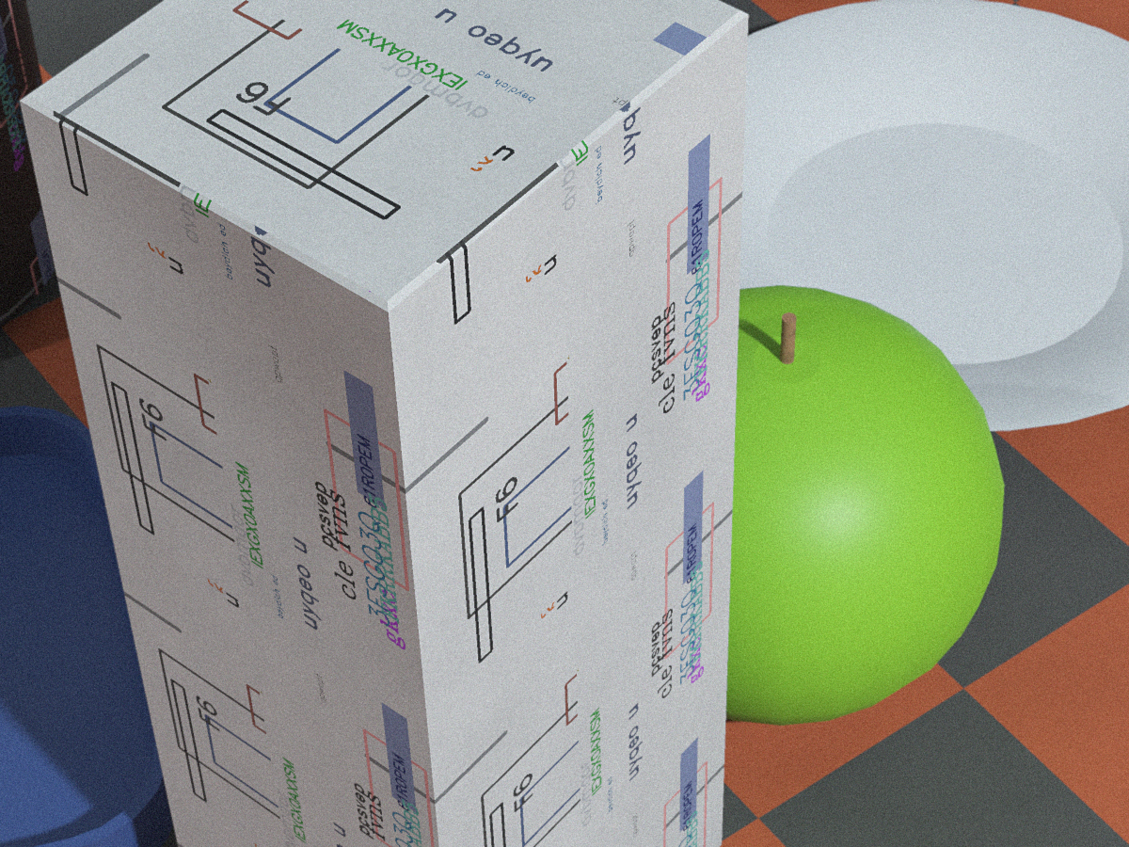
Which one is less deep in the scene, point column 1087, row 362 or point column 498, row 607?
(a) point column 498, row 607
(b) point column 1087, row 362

a

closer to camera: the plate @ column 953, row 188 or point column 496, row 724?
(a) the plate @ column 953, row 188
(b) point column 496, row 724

b

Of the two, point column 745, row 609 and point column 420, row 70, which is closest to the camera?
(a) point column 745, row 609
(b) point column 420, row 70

b

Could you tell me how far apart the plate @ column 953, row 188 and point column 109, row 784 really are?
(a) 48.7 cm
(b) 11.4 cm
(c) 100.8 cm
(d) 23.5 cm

d

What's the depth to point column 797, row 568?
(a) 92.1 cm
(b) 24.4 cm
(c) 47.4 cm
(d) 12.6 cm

c

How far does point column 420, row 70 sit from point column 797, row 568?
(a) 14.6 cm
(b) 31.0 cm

a

